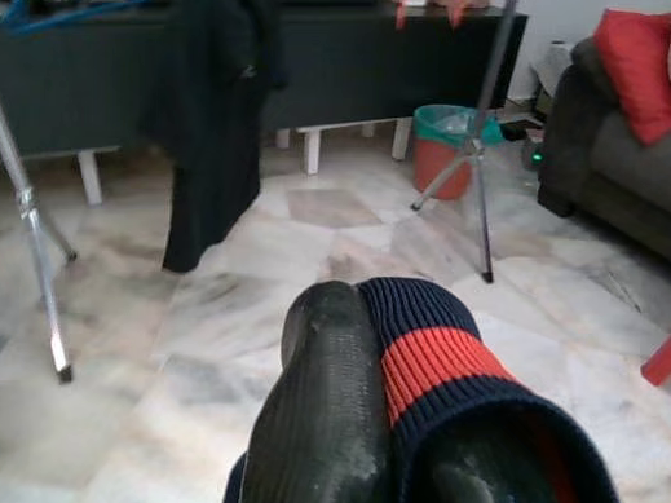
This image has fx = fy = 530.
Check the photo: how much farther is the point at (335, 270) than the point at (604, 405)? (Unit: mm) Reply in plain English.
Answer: Around 302 mm, I think.
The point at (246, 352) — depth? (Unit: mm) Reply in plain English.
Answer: About 1122 mm from the camera.
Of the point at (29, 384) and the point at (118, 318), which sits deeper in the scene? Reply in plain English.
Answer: The point at (118, 318), by depth.
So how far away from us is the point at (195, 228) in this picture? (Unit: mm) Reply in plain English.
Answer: Estimated at 1103 mm.
